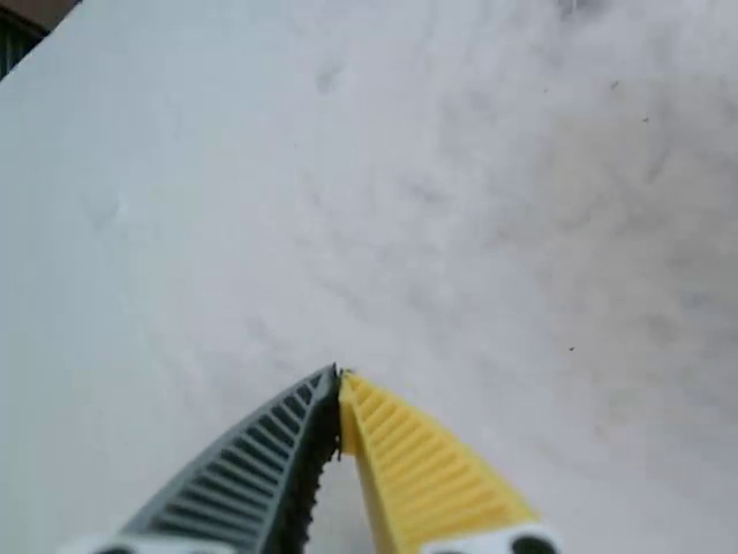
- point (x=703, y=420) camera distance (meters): 0.134
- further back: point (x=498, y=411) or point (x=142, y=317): point (x=142, y=317)
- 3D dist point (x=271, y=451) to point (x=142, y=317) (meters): 0.173
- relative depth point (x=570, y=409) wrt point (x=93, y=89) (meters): -0.180
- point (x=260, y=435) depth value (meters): 0.100
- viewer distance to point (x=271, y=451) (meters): 0.097
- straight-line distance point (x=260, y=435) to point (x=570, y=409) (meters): 0.093
